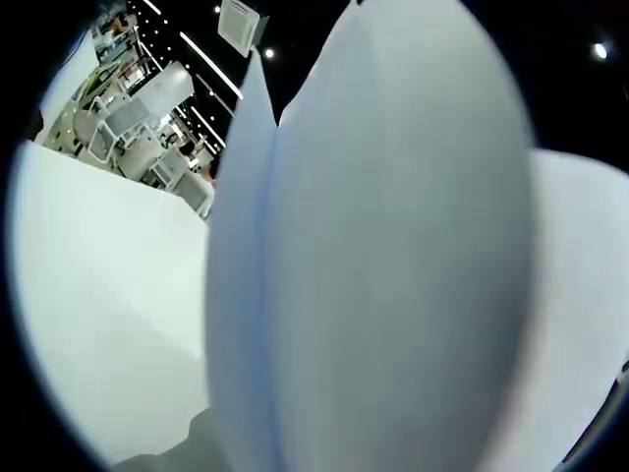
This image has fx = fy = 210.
quick check: the point at 194,300 or the point at 202,249 closer to cam? Answer in a sentence.
Answer: The nearer one is the point at 194,300.
What depth would a depth sensor at the camera report for the point at 203,257? Answer in a sentence.
Answer: The point at 203,257 sits about 15.6 inches away.
Give the 3D distance separating the point at 194,300 and the point at 203,257. Tell me briefly.
Answer: 8.6 inches or so.
